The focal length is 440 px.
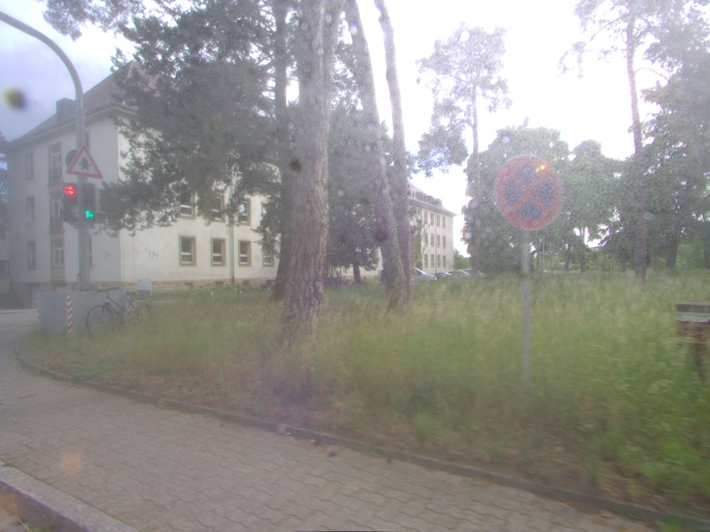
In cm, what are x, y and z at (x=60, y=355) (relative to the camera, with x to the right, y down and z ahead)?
(-479, 141, 696)

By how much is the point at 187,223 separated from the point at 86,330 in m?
24.7

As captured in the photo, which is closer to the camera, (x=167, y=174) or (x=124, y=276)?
(x=167, y=174)

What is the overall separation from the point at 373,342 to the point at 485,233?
138 feet

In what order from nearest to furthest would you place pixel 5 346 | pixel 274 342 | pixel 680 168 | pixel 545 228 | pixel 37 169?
pixel 545 228
pixel 274 342
pixel 5 346
pixel 37 169
pixel 680 168

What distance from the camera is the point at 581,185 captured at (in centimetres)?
4203

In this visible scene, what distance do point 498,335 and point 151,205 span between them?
13.5m

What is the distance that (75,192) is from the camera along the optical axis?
31540 mm

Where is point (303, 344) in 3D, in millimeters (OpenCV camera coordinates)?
(-695, 1023, 5831)

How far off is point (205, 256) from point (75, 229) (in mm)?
9219

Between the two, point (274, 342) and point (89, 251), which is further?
point (89, 251)

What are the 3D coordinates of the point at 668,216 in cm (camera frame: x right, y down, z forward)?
(2904, -442, 4110)

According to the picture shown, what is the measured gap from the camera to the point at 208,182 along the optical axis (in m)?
8.60

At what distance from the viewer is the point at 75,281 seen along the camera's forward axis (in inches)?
1236

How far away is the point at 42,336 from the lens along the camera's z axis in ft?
30.3

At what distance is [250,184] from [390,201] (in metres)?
8.34

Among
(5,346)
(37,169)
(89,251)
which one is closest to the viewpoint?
(5,346)

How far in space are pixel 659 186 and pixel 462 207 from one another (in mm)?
17855

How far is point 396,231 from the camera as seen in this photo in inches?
401

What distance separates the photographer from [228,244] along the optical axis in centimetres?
3623

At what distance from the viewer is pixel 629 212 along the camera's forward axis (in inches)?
1887

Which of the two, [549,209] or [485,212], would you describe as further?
[485,212]

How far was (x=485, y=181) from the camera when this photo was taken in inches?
1932
